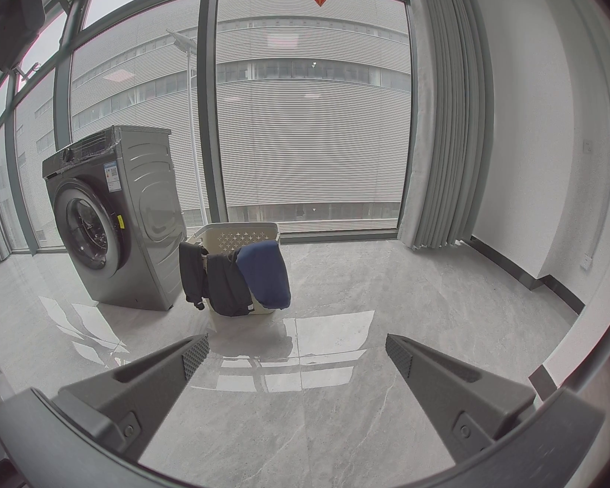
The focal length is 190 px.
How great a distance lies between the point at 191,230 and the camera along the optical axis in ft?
4.500

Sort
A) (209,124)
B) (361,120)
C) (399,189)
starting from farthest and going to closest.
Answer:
(399,189), (361,120), (209,124)

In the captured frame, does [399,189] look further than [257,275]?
Yes

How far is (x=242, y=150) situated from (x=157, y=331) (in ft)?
3.871

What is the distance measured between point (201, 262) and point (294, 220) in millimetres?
920

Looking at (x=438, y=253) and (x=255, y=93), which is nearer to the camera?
(x=255, y=93)

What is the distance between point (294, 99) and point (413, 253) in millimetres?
1357

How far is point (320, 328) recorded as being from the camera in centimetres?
76.3

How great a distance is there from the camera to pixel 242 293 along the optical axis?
0.692 meters

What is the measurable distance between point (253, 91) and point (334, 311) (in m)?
1.393

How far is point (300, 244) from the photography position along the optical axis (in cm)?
146.1

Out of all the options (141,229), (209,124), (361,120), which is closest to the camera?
(141,229)

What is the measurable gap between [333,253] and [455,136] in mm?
1173

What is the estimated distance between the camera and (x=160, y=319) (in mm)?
730

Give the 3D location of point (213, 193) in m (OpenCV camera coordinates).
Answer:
(-0.589, -0.328, 1.148)

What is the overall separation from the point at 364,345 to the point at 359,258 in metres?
0.667

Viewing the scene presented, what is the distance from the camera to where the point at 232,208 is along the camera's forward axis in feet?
4.491

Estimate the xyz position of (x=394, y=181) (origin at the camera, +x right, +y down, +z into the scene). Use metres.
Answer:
(0.720, -0.497, 1.434)

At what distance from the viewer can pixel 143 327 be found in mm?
669

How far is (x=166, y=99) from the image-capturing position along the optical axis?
2.985ft

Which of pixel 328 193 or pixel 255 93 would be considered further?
pixel 328 193

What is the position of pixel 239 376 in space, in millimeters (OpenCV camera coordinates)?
(-216, 452, 556)

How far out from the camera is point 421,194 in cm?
117.7
